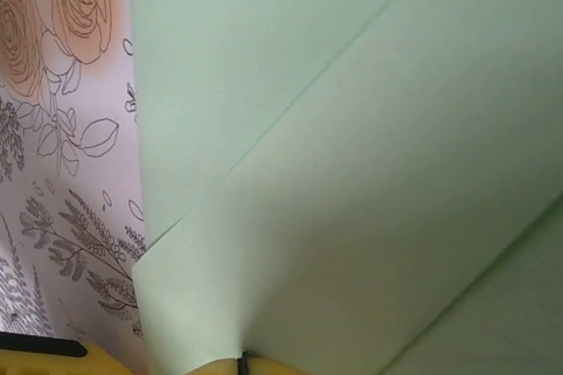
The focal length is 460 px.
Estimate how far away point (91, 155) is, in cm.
11.6
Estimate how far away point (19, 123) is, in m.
0.143
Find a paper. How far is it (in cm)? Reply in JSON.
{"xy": [459, 115], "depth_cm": 5.1}
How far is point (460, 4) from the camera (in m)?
0.048
